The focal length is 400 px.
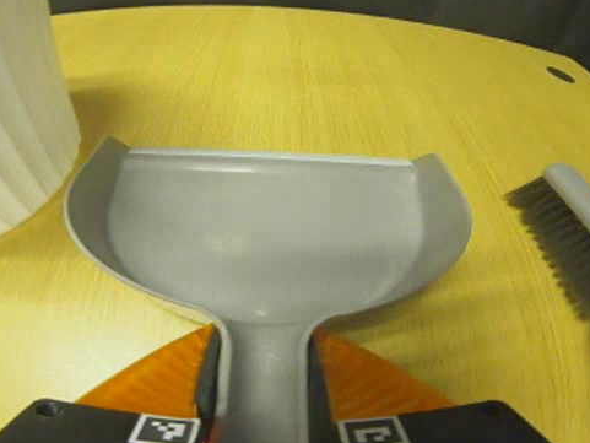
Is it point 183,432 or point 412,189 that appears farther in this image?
point 412,189

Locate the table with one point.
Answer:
(285, 71)

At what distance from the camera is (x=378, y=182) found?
0.743 ft

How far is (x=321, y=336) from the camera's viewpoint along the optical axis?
13.5 cm

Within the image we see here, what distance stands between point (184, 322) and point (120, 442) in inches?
4.05

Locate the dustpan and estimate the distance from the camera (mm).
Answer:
(271, 236), 201 mm

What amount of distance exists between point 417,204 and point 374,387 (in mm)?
142

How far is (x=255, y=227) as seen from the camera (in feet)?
0.67

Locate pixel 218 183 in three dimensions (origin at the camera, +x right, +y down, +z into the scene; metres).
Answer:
(-0.043, -0.024, 0.217)

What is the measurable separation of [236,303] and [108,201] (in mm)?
98

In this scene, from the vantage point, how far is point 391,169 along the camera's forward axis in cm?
23.2

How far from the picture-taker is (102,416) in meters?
0.07

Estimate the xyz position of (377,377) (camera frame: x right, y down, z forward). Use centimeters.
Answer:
(2.5, 5.4, 10.8)

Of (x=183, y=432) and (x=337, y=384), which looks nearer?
(x=183, y=432)

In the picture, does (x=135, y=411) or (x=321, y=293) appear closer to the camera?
(x=135, y=411)

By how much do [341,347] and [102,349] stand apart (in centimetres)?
10.5

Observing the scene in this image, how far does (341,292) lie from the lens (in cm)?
18.3

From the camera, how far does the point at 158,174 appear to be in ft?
0.71

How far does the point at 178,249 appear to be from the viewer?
0.625 ft
